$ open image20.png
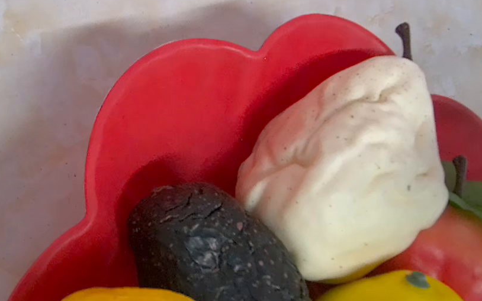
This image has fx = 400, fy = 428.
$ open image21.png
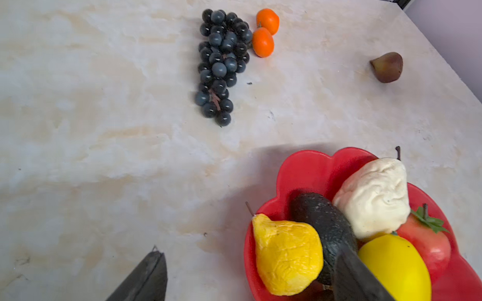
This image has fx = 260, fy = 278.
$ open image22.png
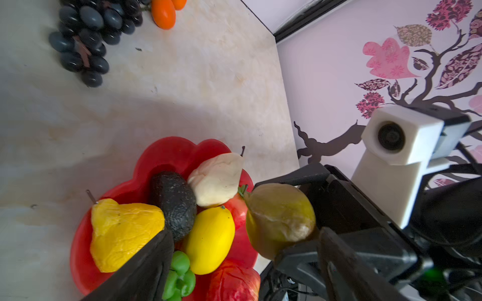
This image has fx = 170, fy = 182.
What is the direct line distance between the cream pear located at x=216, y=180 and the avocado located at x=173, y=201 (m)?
approximately 0.059 m
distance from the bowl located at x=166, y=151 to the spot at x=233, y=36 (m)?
approximately 0.387 m
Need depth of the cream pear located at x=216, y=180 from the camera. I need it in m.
approximately 0.230 m
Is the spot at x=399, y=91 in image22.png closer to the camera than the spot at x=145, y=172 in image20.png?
no
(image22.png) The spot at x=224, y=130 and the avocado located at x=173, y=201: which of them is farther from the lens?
the spot at x=224, y=130
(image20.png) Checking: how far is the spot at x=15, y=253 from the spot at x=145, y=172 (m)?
approximately 0.058 m
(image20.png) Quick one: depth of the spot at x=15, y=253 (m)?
approximately 0.135 m
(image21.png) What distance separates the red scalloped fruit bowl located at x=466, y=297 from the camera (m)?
approximately 0.279 m
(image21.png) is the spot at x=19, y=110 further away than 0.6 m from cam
no
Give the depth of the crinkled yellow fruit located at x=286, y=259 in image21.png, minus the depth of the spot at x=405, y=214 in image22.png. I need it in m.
0.079 m
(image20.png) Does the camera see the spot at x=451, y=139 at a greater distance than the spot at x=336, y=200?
yes
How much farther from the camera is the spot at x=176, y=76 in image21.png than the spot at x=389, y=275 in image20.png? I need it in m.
0.174 m
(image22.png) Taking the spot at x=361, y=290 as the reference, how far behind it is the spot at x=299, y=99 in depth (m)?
approximately 0.682 m
